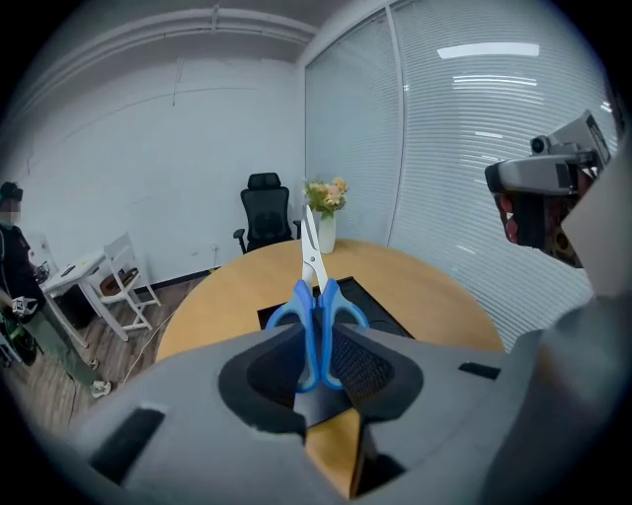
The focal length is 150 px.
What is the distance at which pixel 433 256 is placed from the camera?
2.281ft

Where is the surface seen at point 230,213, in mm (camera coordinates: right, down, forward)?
(-1011, -452, 1574)

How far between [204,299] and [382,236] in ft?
3.27

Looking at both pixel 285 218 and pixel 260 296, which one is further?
pixel 285 218

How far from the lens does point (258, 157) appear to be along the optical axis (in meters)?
1.46

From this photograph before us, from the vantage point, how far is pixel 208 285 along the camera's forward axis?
0.46 m

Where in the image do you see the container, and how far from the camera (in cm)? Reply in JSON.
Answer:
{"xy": [381, 308], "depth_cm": 30.9}

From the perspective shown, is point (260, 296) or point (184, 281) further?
point (184, 281)

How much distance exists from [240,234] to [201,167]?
36.06 inches

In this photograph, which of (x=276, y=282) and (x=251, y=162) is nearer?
(x=276, y=282)

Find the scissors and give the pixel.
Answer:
(316, 296)

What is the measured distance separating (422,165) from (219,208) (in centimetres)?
186.8

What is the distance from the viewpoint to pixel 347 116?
0.88 m

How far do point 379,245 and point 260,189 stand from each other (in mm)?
1350

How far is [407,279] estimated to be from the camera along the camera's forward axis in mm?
515

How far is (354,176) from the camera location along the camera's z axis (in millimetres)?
1011

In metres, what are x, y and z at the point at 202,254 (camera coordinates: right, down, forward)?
(-1.403, 0.036, 1.574)

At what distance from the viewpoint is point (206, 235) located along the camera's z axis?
1519mm

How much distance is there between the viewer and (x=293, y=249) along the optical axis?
71.6 centimetres
